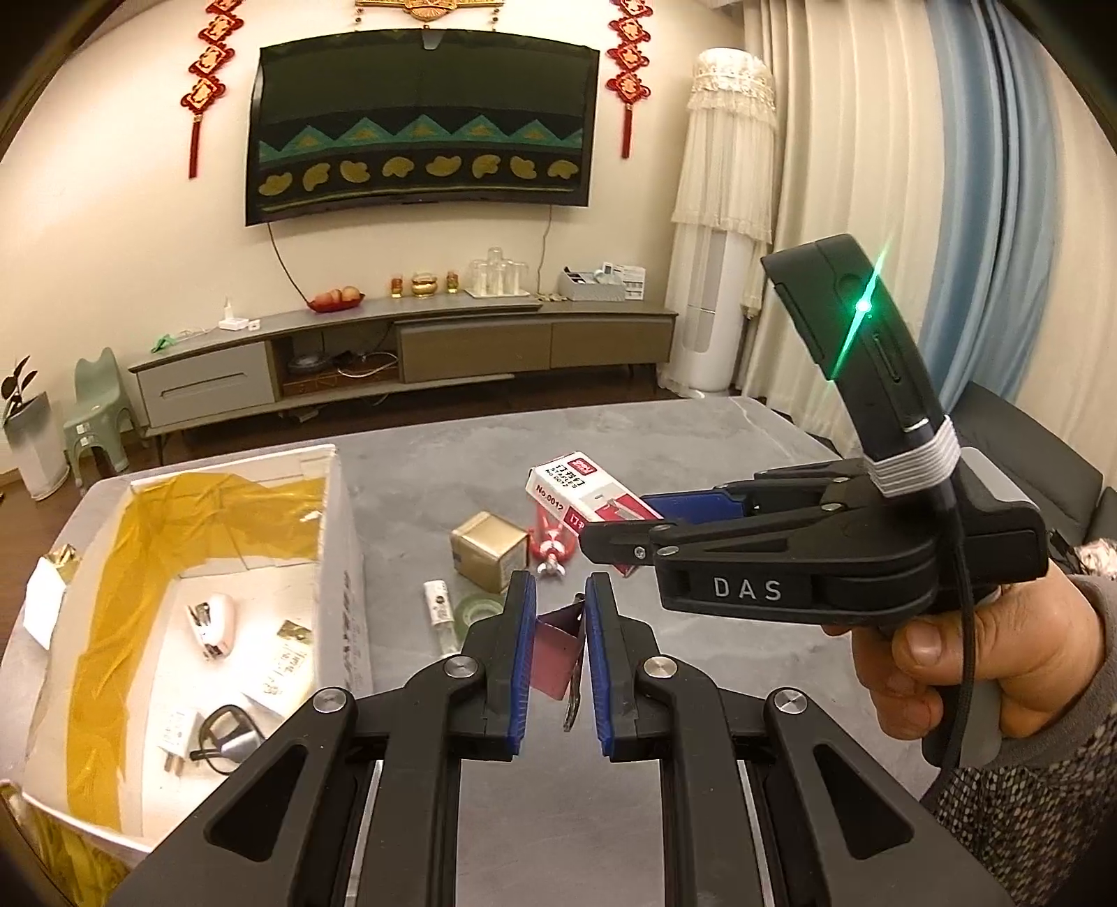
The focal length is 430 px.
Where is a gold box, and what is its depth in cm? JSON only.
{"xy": [486, 546], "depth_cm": 34.1}
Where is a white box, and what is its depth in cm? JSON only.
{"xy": [572, 486], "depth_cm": 20.8}
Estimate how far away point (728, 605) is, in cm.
11.0
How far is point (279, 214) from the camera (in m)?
1.140
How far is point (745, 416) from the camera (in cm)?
73.4
